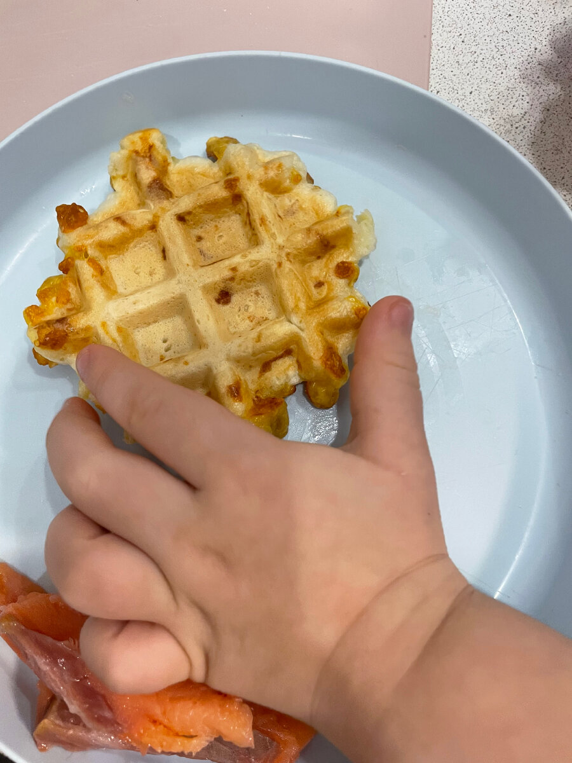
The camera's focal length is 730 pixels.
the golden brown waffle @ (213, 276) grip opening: 8.3 cm.
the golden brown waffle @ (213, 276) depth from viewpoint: 19.1 cm.
